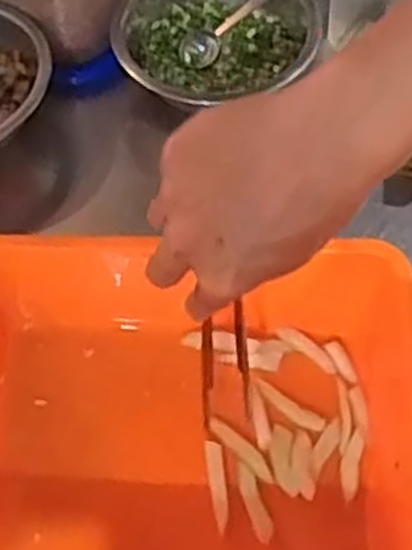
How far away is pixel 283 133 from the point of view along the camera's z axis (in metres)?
0.34

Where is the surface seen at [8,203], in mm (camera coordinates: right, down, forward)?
(-180, -66, 733)

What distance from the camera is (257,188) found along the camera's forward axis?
1.130 ft

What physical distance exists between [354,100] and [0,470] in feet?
1.17

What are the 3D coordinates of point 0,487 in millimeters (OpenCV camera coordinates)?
(-137, 141, 542)

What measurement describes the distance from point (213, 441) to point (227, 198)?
9.41 inches

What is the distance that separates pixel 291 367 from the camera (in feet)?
1.91

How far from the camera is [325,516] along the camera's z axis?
20.90 inches

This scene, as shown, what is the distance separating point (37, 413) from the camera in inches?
22.36

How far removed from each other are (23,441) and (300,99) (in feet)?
1.10

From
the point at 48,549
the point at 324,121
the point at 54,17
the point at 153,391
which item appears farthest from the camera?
the point at 54,17

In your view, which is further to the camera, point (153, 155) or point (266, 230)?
point (153, 155)

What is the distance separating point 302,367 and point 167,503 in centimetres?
13.2

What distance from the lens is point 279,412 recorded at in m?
0.56

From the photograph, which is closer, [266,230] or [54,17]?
[266,230]

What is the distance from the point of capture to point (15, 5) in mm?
672

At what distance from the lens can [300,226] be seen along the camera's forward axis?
1.145 ft

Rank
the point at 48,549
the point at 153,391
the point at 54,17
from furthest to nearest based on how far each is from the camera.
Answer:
1. the point at 54,17
2. the point at 153,391
3. the point at 48,549

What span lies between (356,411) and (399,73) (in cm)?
29.3

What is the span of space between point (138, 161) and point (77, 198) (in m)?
0.07

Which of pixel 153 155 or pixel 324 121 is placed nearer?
pixel 324 121

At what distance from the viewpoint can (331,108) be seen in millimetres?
330

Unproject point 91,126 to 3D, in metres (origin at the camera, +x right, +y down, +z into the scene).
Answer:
(-0.106, -0.137, 0.742)
